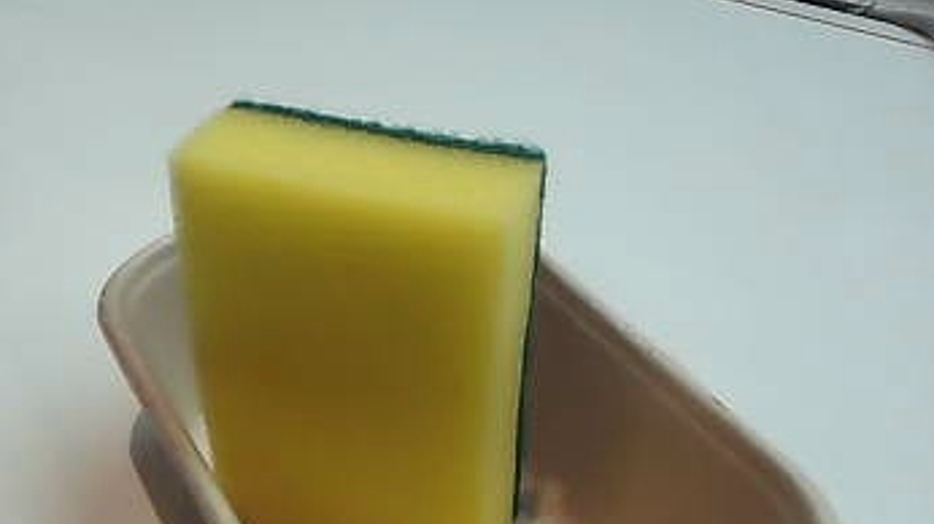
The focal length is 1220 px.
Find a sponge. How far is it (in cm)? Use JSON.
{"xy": [357, 252], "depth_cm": 23.6}
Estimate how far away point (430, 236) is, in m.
0.228
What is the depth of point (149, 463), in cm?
33.1
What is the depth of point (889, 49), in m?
0.550
